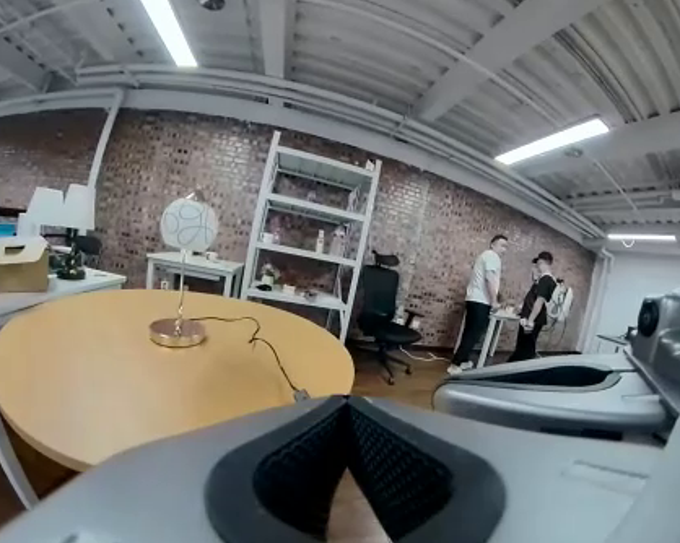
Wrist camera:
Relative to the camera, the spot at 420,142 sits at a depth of 2.59 meters.
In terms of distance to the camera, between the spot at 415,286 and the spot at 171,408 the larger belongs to the spot at 415,286.
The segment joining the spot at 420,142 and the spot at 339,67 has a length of 1.22 meters.
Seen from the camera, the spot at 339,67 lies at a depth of 2.14 meters.
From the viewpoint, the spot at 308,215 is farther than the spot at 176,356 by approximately 2.18 meters.
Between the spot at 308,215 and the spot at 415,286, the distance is 1.60 meters.
